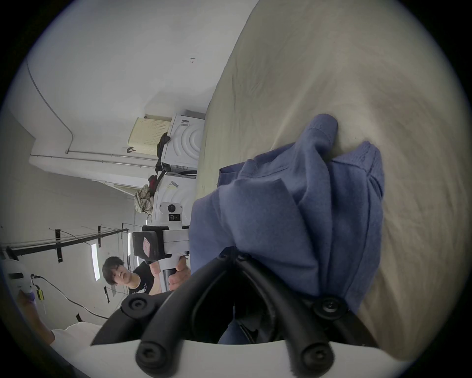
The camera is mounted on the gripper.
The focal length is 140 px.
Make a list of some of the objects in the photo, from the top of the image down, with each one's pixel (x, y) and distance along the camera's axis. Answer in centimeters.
black cloth: [165, 138], 112.7 cm
white washing machine: [181, 153], 116.7 cm
black cloth: [152, 180], 110.3 cm
white washing machine: [173, 187], 109.7 cm
beige crumpled clothing: [143, 202], 96.6 cm

